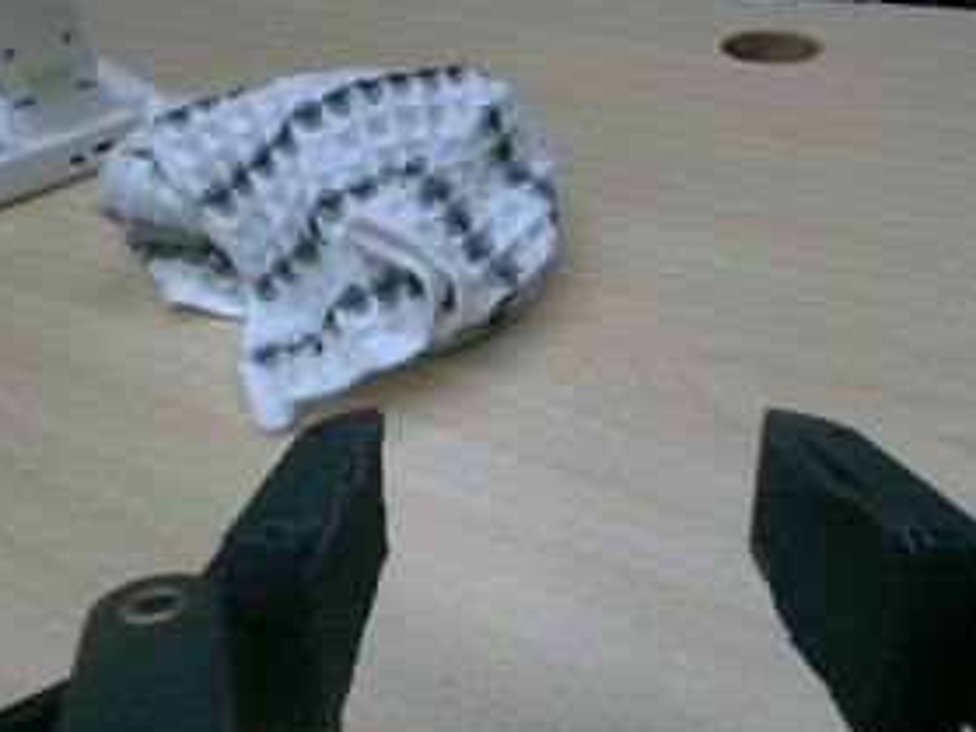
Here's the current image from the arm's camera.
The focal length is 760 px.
(1) The cloth: how wide (inches)? A rough figure will do.
Solution: 5in
(2) The cloth is how far from the camera (inches)? A rough figure will do.
Solution: 9in
